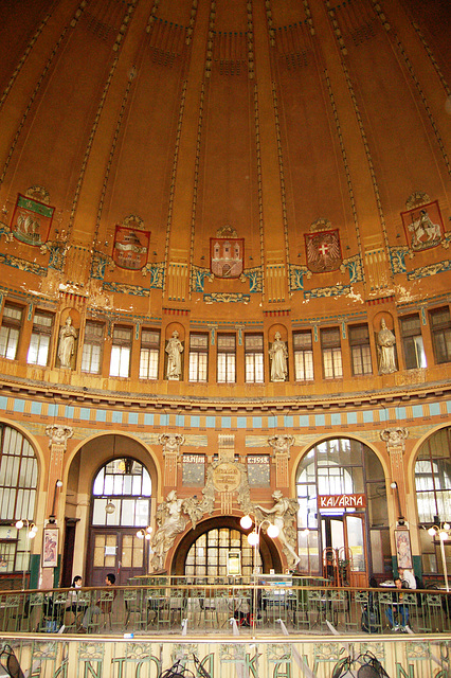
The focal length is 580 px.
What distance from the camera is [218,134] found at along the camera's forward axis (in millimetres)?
24188

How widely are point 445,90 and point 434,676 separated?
63.9 ft

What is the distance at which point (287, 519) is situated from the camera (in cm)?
2116

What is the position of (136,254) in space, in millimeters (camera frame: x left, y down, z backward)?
(3753, -3531, -24250)

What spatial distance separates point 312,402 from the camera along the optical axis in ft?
73.6

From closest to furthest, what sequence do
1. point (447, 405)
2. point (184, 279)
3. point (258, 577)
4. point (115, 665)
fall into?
point (115, 665)
point (258, 577)
point (447, 405)
point (184, 279)

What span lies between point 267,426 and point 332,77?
1395 cm

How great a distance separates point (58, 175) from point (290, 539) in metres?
16.5

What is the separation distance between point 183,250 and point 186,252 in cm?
16

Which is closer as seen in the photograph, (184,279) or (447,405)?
(447,405)

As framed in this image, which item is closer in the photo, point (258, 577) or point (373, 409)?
point (258, 577)

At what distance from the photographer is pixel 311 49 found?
22.7 m

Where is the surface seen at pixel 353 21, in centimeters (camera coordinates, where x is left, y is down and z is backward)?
(-482, -1198, -2184)

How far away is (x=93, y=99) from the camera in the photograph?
893 inches

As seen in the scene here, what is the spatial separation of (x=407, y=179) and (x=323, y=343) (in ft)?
23.7

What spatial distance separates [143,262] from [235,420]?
760 centimetres

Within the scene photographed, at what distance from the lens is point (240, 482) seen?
864 inches

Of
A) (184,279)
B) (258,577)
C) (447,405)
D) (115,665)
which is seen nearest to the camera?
(115,665)

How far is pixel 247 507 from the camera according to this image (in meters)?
21.4

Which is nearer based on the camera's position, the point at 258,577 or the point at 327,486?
the point at 258,577

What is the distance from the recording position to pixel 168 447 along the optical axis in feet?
72.5

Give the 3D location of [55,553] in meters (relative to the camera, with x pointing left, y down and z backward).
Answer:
(5.70, 7.19, -19.39)

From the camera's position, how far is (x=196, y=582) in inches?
768
